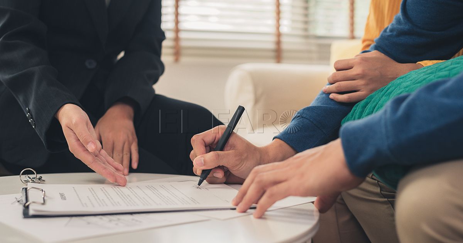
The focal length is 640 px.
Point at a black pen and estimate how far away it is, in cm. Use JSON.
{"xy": [223, 139], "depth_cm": 96.3}
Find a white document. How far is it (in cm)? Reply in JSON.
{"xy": [130, 197], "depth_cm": 85.1}
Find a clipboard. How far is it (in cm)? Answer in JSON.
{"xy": [43, 199], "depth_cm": 80.4}
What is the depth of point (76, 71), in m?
1.261
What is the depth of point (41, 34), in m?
1.201
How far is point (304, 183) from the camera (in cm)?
76.5
